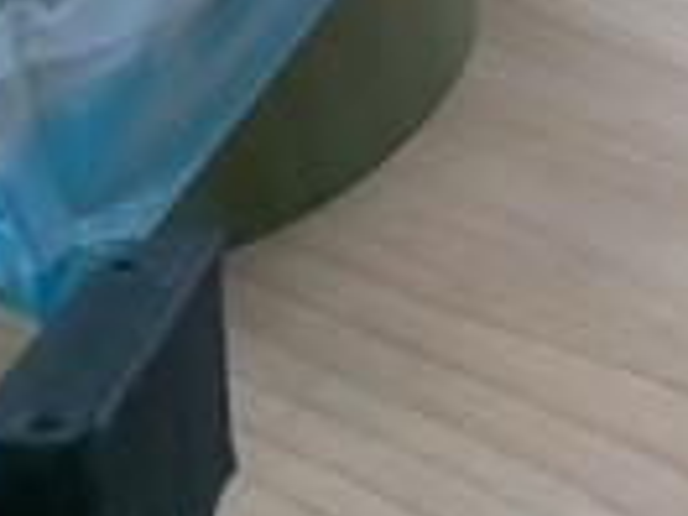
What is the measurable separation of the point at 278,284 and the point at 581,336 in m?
0.063

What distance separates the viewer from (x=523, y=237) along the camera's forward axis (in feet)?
0.718

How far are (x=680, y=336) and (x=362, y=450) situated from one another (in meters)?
0.058

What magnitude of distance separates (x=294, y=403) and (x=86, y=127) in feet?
0.244

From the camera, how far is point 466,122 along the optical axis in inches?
9.81

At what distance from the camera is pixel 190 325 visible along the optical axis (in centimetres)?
10.2

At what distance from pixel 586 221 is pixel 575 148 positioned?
0.073 ft

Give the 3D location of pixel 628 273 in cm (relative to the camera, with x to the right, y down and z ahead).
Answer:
(5.2, 0.3, 20.5)

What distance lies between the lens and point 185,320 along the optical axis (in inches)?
3.82

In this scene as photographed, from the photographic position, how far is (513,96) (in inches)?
9.88

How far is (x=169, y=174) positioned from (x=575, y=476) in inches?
3.08

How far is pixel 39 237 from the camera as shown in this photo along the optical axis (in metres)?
0.151

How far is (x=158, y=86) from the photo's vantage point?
0.153 m

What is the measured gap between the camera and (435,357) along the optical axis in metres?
0.203

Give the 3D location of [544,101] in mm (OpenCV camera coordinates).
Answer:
(45, -35, 247)

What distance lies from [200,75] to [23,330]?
0.098m

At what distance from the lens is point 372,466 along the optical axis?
189 mm

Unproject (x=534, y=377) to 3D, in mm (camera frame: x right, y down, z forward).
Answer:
(33, 21, 194)
